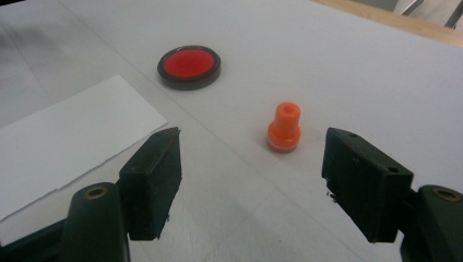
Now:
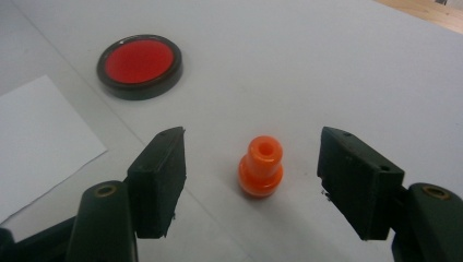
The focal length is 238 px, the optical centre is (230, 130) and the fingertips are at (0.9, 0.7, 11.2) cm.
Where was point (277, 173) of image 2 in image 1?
[296, 131]
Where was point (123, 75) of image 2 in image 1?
[178, 72]
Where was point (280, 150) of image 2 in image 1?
[298, 110]
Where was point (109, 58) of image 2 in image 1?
[167, 60]
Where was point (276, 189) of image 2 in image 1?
[296, 146]
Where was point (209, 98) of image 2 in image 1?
[242, 90]
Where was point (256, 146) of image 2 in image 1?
[281, 107]
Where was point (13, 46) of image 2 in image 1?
[92, 56]
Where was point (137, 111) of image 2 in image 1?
[188, 98]
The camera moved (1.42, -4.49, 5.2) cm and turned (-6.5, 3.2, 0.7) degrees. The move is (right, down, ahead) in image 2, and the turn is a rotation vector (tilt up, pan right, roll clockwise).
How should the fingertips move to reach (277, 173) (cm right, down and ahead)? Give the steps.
In image 1: (296, 131)
Lens distortion: small
With the camera's turn undone = (296, 131) rotated by (6.5, -3.2, -0.7) degrees = (282, 103)
Disparity in y = 103 − 173 = -70 px
Pixels from centre = 103 − 130 = -27 px
Depth = (focal length × move down − pixels from centre × move ahead) / disparity = (238 × (-4.49) − (-27) × 5.2) / (-70) = (-1068.62 − (-140.4)) / (-70) = -928.22 / (-70) = 13.3 cm
Right of the camera = (x − centre x) × depth / focal length = (277 − 230) × 13.3 / 238 = 2.6 cm
Down from the camera = (y − centre y) × depth / focal length = (173 − 130) × 13.3 / 238 = 2.4 cm
From the fingertips = (right, down, depth) − fingertips = (2.6, 2.4, 13.3) − (0.9, 0.7, 11.2) = (1.7, 1.7, 2.1) cm
Between the fingers? no
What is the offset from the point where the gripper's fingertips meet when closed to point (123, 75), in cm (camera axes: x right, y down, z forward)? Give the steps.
In image 1: (178, 72)
Lens distortion: small
With the camera's turn undone = (178, 72) rotated by (6.5, -3.2, -0.7) degrees = (161, 42)
Disparity in x = 161 − 123 = 38 px
Pixels from centre = 161 − 230 = -69 px
Depth = (focal length × move right − pixels from centre × move ahead) / disparity = (238 × 1.42 − (-69) × 5.2) / 38 = (337.96 − (-358.8)) / 38 = 696.76 / 38 = 18.3 cm
Right of the camera = (x − centre x) × depth / focal length = (123 − 230) × 18.3 / 238 = -8.2 cm
Down from the camera = (y − centre y) × depth / focal length = (75 − 130) × 18.3 / 238 = -4.2 cm
From the fingertips = (right, down, depth) − fingertips = (-8.2, -4.2, 18.3) − (0.9, 0.7, 11.2) = (-9.1, -4.9, 7.1) cm
Between the fingers? no
